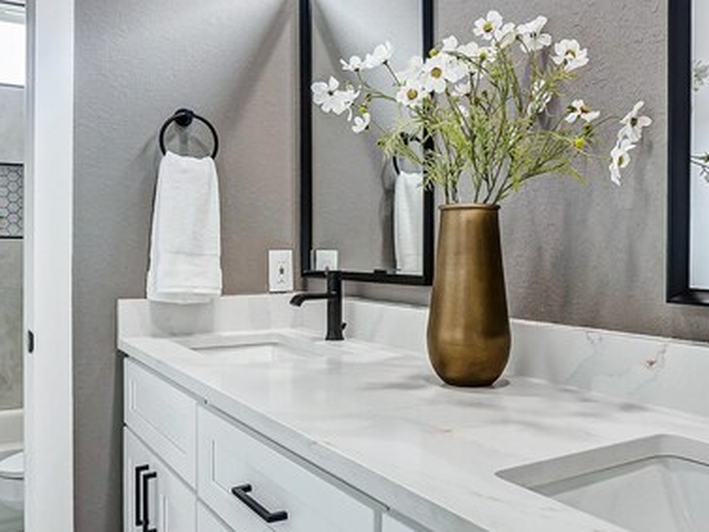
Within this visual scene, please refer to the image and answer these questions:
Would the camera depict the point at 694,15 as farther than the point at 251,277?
No

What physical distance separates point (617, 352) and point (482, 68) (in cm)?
52

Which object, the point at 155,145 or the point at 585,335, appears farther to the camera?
the point at 155,145

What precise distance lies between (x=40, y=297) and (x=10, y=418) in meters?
1.94

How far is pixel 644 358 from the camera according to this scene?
3.35 feet

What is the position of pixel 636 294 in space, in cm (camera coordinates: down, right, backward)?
(5, 45, -109)

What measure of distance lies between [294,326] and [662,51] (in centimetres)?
122

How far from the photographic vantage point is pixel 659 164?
1.05 meters

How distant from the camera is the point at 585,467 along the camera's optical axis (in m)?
0.78

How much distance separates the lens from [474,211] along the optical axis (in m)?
1.10

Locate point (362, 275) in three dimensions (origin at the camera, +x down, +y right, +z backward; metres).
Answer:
(0.02, 0.02, -1.77)

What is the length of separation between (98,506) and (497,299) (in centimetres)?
119

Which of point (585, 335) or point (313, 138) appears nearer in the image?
point (585, 335)

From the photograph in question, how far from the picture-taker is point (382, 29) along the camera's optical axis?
1710mm

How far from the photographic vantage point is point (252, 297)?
1912 mm

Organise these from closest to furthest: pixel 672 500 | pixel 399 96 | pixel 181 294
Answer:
pixel 672 500 → pixel 399 96 → pixel 181 294

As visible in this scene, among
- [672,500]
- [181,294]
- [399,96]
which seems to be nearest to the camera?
[672,500]

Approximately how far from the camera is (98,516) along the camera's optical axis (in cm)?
171

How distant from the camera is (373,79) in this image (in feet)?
5.69

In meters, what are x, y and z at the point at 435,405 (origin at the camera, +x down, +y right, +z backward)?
(0.20, 0.12, -1.00)

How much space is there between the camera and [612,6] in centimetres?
113

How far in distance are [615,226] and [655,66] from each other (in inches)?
10.1

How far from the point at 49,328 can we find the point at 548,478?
1.31 metres
